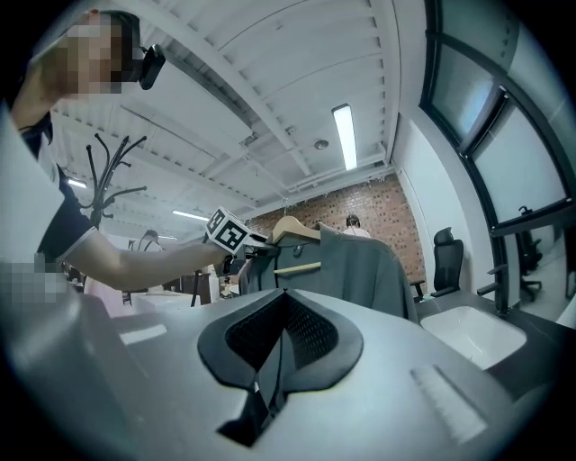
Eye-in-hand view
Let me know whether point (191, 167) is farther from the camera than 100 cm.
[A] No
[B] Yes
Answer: [B]
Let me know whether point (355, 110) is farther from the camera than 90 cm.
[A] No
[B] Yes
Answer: [B]
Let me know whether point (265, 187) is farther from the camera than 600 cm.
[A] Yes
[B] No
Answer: [B]
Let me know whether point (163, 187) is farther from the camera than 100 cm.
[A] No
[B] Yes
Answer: [B]
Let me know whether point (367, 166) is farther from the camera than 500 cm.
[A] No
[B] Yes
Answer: [A]
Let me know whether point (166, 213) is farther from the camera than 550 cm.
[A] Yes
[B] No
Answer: [B]
